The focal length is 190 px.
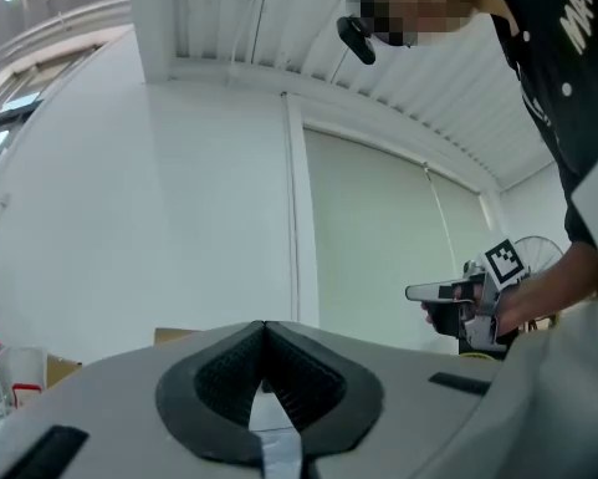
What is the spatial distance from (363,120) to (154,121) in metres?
1.794

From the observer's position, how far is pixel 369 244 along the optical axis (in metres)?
1.370

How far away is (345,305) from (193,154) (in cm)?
128.5

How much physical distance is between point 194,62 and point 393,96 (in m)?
1.946

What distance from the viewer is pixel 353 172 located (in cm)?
155.9

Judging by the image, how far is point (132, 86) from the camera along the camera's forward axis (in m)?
0.855

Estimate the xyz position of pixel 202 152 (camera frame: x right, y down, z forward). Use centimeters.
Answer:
(-55.1, -51.2, 92.3)

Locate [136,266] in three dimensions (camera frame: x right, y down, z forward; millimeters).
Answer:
(-719, 136, 642)

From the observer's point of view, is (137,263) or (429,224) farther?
(429,224)

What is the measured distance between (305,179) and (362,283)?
0.765 metres

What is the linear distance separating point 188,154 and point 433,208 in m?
2.339

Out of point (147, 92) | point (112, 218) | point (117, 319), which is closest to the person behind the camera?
point (117, 319)

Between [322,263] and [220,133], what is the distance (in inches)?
41.23

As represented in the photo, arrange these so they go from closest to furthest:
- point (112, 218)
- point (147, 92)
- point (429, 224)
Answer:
point (112, 218) → point (147, 92) → point (429, 224)

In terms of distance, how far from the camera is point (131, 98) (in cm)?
82.7

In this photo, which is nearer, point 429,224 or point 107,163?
point 107,163

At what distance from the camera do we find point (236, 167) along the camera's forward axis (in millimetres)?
979

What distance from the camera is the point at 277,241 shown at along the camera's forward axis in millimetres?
941

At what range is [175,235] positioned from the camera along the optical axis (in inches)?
29.64

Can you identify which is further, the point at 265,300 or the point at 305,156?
the point at 305,156

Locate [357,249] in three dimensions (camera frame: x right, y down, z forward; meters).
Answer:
(0.407, 0.070, 1.313)

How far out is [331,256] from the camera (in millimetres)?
1213

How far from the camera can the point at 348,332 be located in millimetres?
1103
